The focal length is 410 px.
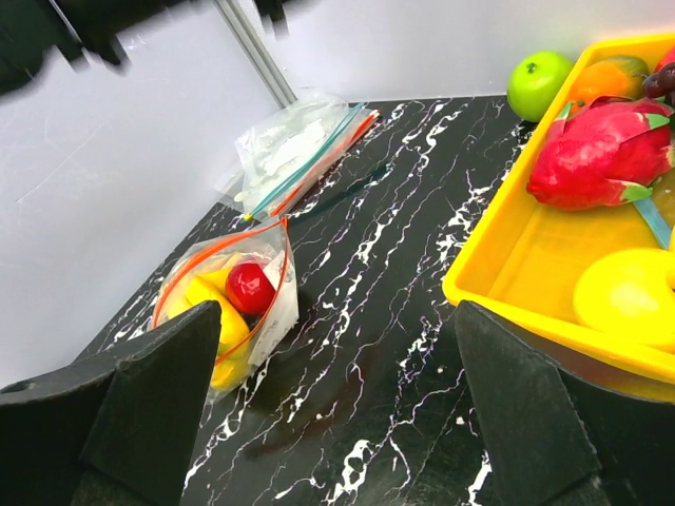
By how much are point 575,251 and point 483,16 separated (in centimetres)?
33.7

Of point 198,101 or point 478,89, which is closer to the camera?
point 478,89

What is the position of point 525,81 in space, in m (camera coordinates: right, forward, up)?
(0.220, 0.490, 0.211)

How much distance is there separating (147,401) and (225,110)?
81.3cm

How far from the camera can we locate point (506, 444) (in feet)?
0.342

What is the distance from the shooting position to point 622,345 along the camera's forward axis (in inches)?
10.37

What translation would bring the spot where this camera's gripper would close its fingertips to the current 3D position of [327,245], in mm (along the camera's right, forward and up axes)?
(-17, 413, 36)

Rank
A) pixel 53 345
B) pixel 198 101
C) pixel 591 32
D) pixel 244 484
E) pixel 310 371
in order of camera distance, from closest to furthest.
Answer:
1. pixel 244 484
2. pixel 310 371
3. pixel 591 32
4. pixel 53 345
5. pixel 198 101

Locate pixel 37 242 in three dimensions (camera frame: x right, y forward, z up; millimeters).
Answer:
(-484, 649, 23)

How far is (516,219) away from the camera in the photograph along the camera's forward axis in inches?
16.14

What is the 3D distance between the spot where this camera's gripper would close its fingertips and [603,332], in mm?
224

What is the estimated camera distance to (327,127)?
2.381 feet

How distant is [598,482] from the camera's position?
2.70 inches

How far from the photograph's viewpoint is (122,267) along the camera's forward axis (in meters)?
0.747

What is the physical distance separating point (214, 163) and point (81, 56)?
584 millimetres

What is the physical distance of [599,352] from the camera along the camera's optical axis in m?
0.274

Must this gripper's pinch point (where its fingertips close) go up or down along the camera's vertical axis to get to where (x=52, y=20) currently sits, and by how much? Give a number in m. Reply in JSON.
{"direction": "up", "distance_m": 0.150}

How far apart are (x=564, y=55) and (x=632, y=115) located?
8.56 inches

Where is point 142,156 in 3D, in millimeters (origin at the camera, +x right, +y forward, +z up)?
(-353, 729, 179)

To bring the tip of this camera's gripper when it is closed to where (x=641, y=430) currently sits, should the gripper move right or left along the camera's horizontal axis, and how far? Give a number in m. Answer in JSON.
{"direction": "right", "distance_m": 0.044}

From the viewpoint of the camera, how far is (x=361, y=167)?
64.5 cm

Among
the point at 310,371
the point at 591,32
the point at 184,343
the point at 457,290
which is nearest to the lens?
the point at 184,343

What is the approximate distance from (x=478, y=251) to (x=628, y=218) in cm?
14.7

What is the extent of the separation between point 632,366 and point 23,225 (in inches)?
30.86

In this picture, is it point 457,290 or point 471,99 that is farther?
point 471,99

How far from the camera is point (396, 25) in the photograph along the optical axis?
61.1cm
